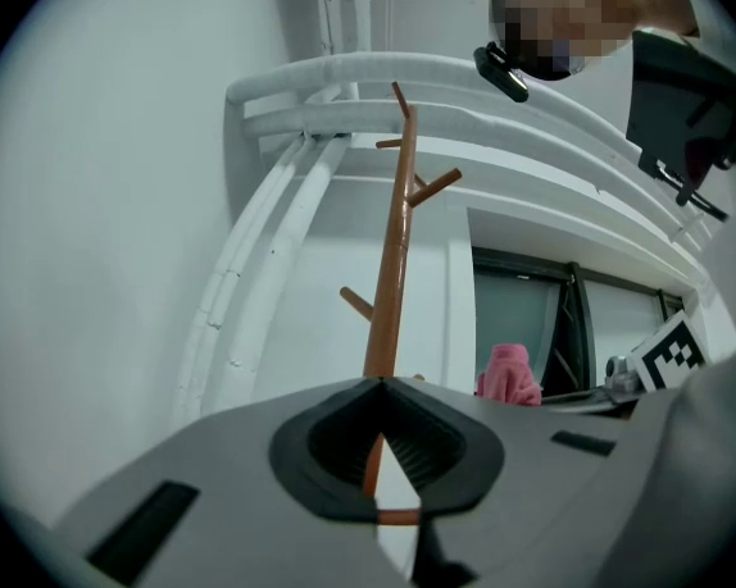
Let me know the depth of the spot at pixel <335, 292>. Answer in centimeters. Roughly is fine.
I'd estimate 68 centimetres.
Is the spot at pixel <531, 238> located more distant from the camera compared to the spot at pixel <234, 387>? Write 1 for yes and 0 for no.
1
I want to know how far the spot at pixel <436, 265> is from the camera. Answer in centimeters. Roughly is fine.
69 centimetres from the camera.
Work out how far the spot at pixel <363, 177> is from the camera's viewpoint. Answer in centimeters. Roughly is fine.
Looks like 88 centimetres.
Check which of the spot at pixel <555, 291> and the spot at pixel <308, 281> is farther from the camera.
That's the spot at pixel <555, 291>.
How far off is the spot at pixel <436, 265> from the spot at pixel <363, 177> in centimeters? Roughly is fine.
About 59 centimetres, straight-line.
